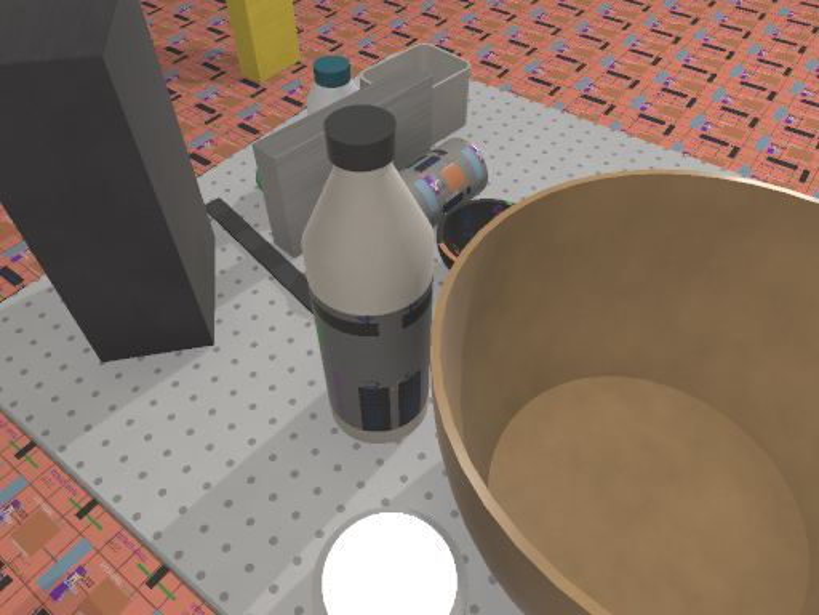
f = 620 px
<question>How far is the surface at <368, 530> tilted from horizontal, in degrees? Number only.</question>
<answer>0</answer>
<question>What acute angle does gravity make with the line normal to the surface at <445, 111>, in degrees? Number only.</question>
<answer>90</answer>
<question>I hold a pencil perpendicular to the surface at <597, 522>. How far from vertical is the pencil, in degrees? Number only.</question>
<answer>0</answer>
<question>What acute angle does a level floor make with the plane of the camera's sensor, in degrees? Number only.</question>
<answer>41</answer>
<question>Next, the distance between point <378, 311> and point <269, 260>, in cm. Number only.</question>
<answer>22.5</answer>
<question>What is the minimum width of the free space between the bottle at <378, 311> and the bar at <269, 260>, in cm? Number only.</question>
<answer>3.4</answer>
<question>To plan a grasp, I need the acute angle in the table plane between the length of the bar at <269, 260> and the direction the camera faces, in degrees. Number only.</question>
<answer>41</answer>
